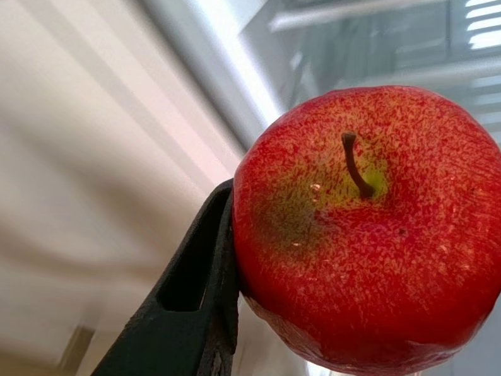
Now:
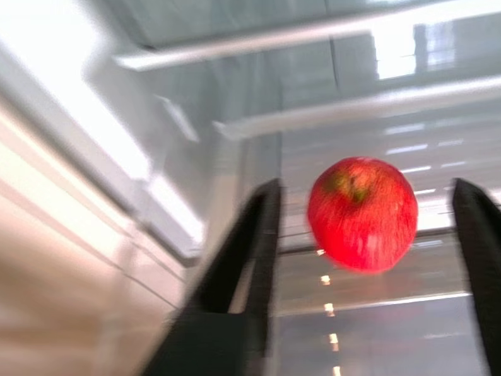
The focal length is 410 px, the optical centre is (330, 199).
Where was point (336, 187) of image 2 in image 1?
moved
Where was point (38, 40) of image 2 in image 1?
[209, 0]
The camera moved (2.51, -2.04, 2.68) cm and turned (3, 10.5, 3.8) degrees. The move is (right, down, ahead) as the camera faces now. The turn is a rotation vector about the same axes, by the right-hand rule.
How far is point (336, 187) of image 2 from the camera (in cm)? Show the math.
In image 1: it moved, so can't triangulate
Depth by eye ≈ 27.3 cm
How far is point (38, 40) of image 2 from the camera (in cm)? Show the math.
In image 1: (209, 0)
Lens distortion: small
Corrected for the turn = (209, 0) rotated by (-3, -10.5, -3.8) degrees = (112, 23)
Parallax in x = 112 - 38 = 74 px
Pixels from centre = 112 - 330 = -218 px
Depth = (focal length * move right - pixels from centre * move ahead) / parallax = (410 * 2.51 - (-218) * 2.68) / 74 = (1029.1 - (-584.24)) / 74 = 1613.34 / 74 = 21.8 cm
